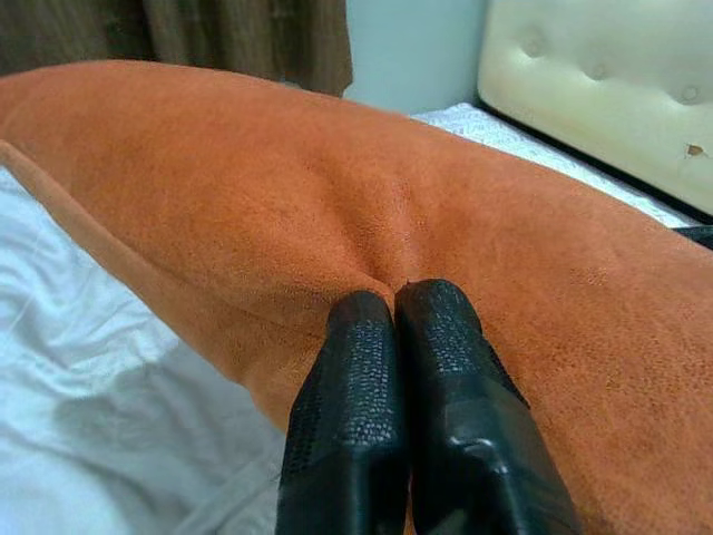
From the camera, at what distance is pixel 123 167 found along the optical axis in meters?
0.17

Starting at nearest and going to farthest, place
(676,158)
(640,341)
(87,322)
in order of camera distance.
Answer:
(640,341) < (87,322) < (676,158)

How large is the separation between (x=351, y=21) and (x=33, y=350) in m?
0.78

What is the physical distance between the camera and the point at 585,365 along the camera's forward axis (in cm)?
9.4

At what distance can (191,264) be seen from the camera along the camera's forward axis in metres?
0.13

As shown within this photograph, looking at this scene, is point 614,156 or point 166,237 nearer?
point 166,237

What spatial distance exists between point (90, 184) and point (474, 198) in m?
0.14

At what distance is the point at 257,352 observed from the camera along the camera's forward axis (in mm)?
117

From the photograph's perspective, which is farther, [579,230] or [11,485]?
[11,485]

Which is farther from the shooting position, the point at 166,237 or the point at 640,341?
the point at 166,237

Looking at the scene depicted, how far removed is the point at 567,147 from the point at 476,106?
0.27 metres

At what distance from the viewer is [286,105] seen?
177 mm

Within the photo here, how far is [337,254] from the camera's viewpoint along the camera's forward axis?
115 mm

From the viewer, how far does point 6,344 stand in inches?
19.86

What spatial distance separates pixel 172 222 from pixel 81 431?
15.62 inches

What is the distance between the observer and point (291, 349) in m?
0.11

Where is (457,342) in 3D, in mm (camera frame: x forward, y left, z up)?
(69, -15, -11)

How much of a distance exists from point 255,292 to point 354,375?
0.06 metres

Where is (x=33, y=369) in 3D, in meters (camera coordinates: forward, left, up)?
(0.481, 0.350, -0.109)

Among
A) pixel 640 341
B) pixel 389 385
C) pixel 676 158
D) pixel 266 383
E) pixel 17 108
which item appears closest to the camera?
pixel 389 385

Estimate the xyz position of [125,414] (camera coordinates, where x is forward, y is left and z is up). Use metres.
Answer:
(0.443, 0.232, -0.144)

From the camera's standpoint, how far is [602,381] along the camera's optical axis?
0.297ft
